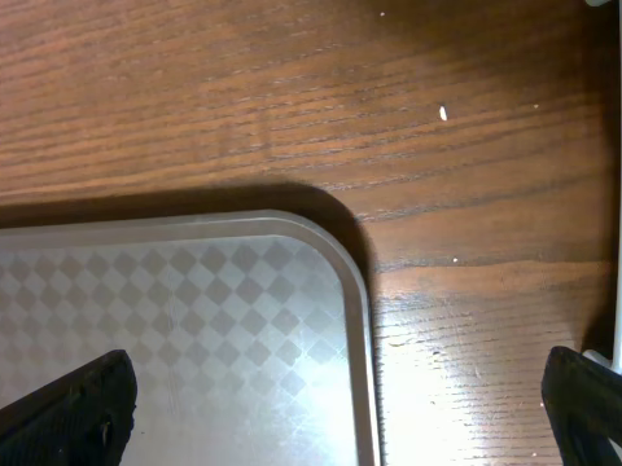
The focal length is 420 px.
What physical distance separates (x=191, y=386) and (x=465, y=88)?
21.4 centimetres

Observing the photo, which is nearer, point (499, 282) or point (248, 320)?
point (499, 282)

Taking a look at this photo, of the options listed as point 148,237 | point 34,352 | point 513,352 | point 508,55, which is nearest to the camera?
point 508,55

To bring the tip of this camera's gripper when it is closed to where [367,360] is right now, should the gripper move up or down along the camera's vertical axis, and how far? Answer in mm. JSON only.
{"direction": "down", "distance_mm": 31}

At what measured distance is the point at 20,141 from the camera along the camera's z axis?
0.791ft

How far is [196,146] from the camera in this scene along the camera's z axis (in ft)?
0.72

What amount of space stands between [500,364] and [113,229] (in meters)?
0.21

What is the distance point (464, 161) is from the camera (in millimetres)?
192

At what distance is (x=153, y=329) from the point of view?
0.24m

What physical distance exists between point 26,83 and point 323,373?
22.5 cm

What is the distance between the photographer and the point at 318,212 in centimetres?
21.2

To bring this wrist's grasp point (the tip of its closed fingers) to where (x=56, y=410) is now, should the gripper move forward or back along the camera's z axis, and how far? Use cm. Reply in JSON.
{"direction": "back", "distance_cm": 2.4}

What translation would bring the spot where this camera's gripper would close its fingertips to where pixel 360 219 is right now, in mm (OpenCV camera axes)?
(21, -41, 113)

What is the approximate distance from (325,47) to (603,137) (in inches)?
5.16

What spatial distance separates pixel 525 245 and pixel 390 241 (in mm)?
63

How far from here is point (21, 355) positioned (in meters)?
0.27

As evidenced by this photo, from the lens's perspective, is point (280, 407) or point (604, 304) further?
point (280, 407)

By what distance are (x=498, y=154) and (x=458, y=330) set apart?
0.09 m

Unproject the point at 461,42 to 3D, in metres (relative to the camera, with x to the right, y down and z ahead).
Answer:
(0.067, -0.085, 0.183)

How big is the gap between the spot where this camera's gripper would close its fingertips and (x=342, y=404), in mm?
141

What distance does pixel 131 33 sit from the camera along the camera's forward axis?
8.50 inches

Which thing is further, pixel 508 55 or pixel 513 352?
pixel 513 352

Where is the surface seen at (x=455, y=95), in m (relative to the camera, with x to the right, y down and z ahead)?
(0.066, -0.063, 0.188)

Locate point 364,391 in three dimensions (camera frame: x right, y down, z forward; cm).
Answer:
(2.8, 8.3, 21.8)

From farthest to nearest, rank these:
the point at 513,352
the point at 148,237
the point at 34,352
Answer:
the point at 34,352
the point at 148,237
the point at 513,352

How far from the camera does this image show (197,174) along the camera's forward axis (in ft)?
0.73

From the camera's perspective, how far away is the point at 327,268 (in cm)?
21.2
